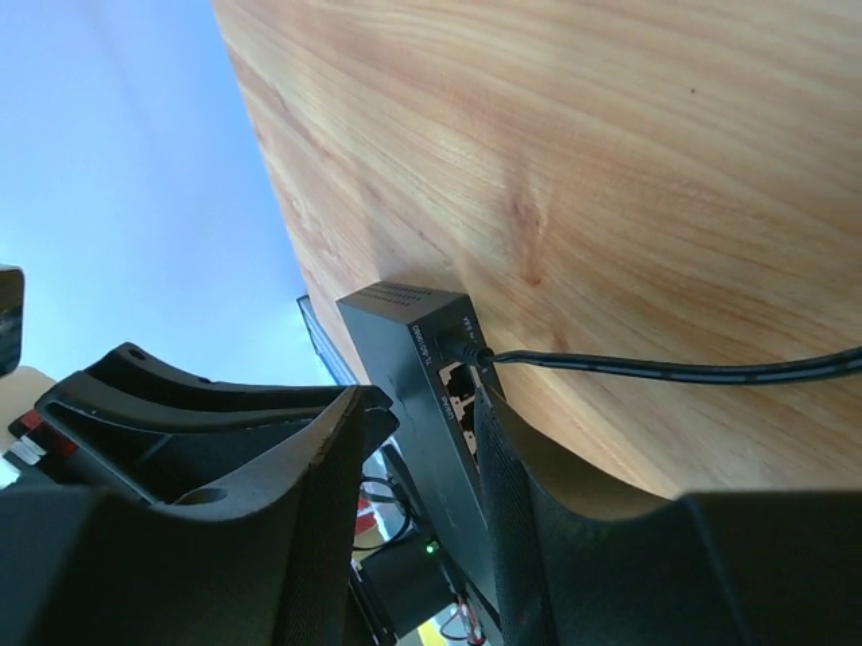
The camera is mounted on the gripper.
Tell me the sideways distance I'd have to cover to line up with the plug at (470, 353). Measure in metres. 0.016 m right
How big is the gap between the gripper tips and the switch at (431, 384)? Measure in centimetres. 3.2 cm
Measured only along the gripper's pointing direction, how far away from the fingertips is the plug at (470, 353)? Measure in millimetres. 23 mm
